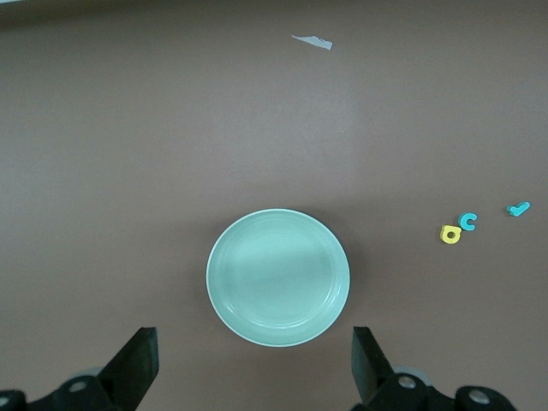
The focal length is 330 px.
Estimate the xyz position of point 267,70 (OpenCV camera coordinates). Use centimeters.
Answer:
(-1.2, -18.8, 44.9)

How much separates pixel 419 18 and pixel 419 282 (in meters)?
0.362

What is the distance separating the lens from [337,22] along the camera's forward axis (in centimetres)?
43.9

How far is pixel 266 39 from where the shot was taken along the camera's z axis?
0.444 metres

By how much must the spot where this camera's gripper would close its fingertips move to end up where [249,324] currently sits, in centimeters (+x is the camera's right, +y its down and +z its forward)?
(-2.9, 10.4, 31.3)

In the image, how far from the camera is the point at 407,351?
0.490 metres

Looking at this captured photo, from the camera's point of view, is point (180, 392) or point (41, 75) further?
point (180, 392)

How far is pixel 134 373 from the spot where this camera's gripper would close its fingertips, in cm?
5.8

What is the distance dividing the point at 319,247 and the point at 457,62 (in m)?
0.311

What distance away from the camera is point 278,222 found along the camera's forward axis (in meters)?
0.462

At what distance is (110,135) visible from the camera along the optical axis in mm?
466

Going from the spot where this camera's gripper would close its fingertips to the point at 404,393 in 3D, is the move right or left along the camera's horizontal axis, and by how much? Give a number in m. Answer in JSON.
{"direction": "right", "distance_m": 0.049}

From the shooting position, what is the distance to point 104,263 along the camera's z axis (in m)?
0.489

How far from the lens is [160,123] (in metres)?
0.462

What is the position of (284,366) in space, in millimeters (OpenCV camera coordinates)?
(12, 239, 500)

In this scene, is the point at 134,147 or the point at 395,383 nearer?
the point at 395,383

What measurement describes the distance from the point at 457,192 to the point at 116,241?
0.492 meters

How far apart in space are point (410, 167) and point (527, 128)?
16.4cm

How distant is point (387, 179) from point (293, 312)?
23.2 centimetres

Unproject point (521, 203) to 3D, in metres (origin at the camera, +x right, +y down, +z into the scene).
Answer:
(0.340, -0.008, 0.457)

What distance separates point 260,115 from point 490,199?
0.340 m

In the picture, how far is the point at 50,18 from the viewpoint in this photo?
1.476 ft

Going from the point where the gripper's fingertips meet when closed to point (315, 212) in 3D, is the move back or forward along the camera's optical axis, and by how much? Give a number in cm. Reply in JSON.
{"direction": "forward", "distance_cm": 30.6}

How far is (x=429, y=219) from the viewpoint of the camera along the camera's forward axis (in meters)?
0.465

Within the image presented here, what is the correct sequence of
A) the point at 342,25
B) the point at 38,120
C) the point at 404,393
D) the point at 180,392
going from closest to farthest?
the point at 404,393 < the point at 342,25 < the point at 38,120 < the point at 180,392

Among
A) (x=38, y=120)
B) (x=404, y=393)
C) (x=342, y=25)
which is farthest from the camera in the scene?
(x=38, y=120)
